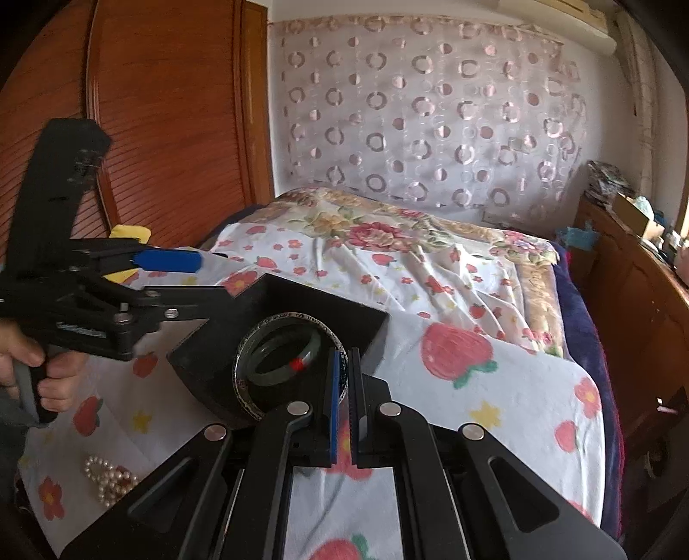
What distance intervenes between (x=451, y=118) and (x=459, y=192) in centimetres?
54.5

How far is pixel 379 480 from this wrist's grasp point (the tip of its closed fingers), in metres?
0.101

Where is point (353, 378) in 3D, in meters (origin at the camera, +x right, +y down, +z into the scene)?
(0.004, 0.034, 0.098)

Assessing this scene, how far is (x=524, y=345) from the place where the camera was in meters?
0.499

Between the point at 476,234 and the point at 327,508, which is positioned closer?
the point at 327,508

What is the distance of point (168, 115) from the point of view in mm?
638

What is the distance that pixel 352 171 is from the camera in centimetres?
189.3

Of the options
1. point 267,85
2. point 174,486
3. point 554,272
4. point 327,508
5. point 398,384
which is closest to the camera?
point 174,486

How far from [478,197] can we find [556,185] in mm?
629

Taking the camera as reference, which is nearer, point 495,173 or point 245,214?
point 245,214

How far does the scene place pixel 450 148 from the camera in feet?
5.002

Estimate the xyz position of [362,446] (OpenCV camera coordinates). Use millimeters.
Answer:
(5, 44, 66)

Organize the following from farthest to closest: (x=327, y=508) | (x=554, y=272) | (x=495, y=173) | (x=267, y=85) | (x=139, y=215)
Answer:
1. (x=267, y=85)
2. (x=495, y=173)
3. (x=554, y=272)
4. (x=139, y=215)
5. (x=327, y=508)

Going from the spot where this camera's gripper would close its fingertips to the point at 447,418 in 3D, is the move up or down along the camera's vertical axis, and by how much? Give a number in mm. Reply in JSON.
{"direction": "down", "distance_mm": 67}

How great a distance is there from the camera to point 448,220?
1.143 metres

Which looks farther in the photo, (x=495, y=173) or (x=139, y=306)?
(x=495, y=173)

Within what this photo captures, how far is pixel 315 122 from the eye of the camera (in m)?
1.739

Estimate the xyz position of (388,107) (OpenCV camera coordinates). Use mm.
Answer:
(314, -1265, 1499)

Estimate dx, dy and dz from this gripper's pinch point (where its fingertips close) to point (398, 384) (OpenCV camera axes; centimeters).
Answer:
(4.6, 4.4, 8.5)

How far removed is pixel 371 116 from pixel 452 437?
1989 millimetres

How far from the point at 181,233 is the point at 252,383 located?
95.2 centimetres

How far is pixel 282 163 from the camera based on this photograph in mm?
2039

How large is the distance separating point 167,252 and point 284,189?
2226 millimetres

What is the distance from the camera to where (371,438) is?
0.069 metres

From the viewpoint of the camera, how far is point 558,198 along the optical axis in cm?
133.2

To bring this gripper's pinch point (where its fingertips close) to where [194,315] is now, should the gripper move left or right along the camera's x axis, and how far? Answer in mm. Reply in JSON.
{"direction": "left", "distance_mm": 80}

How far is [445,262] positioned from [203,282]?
0.738 m
